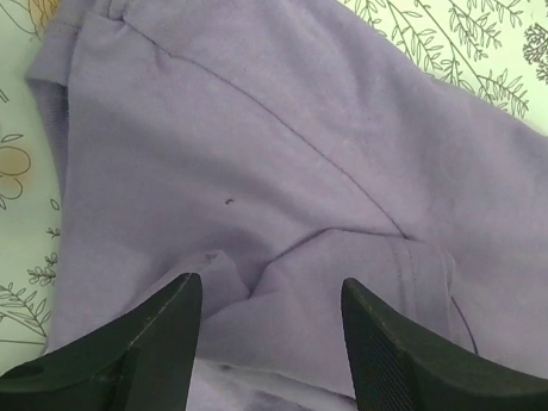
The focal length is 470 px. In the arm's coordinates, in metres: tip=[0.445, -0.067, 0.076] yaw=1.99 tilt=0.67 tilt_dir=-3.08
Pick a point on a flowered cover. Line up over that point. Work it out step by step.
Flowered cover: at (541, 26)
Where the gripper would land: (235, 242)
Error right in the picture ~ 0.140 m
Error up in the picture ~ 0.092 m
Picture right, in the arm's axes = (cos(yaw), sin(yaw)) = (cos(1.99), sin(1.99)) = (-0.407, 0.913)
Picture up, in the arm's axes = (-sin(yaw), cos(yaw)) = (-0.913, -0.407)
Move = error right * picture right + error up * picture up = 0.140 * (-0.407, 0.913) + 0.092 * (-0.913, -0.407) = (-0.141, 0.090) m
Goal = tip + move = (0.445, -0.067) + (-0.141, 0.090) = (0.304, 0.023) m
Distance to move = sqrt((-0.141)**2 + 0.090**2) = 0.167 m
Lined up before moving (within 0.02 m)? 0.167 >= 0.02, so no
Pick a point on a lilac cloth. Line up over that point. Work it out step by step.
Lilac cloth: at (248, 142)
Where the gripper would land: (235, 242)
Error right in the picture ~ 0.006 m
Error up in the picture ~ 0.042 m
Picture right, in the arm's axes = (cos(yaw), sin(yaw)) = (cos(1.99), sin(1.99)) = (-0.407, 0.913)
Picture up, in the arm's axes = (-sin(yaw), cos(yaw)) = (-0.913, -0.407)
Move = error right * picture right + error up * picture up = 0.006 * (-0.407, 0.913) + 0.042 * (-0.913, -0.407) = (-0.041, -0.012) m
Goal = tip + move = (0.445, -0.067) + (-0.041, -0.012) = (0.404, -0.079) m
Distance to move = sqrt((-0.041)**2 + (-0.012)**2) = 0.043 m
Lined up before moving (within 0.02 m)? 0.043 >= 0.02, so no
